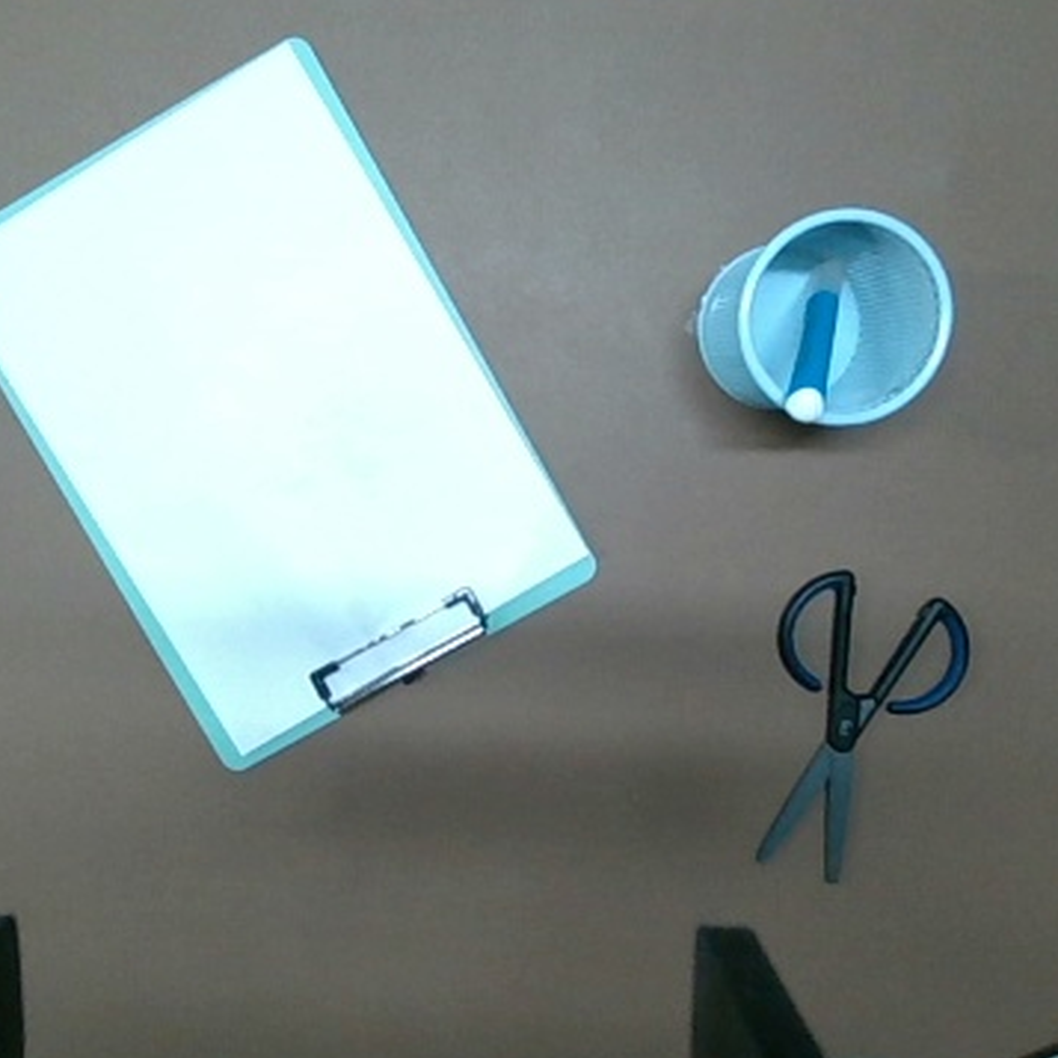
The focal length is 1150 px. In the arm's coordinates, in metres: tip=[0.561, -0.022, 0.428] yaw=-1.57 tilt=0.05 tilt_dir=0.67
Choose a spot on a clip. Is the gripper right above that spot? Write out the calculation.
Clip: pixel (392, 662)
Where the gripper would land: (440, 589)
Error right in the picture ≈ -0.026 m
Error up in the picture ≈ -0.037 m
Picture right, in the arm's axes = (cos(yaw), sin(yaw)) = (cos(-1.57), sin(-1.57)) = (0.001, -1.000)
Picture up, in the arm's axes = (-sin(yaw), cos(yaw)) = (1.000, 0.001)
Move = error right * picture right + error up * picture up = -0.026 * (0.001, -1.000) + (-0.037) * (1.000, 0.001) = (-0.037, 0.026) m
Target = tip + move = (0.561, -0.022) + (-0.037, 0.026) = (0.524, 0.004) m
Distance to move = sqrt((-0.037)^2 + 0.026^2) = 0.045 m
Lined up (within 0.02 m)? 0.045 >= 0.02, so no
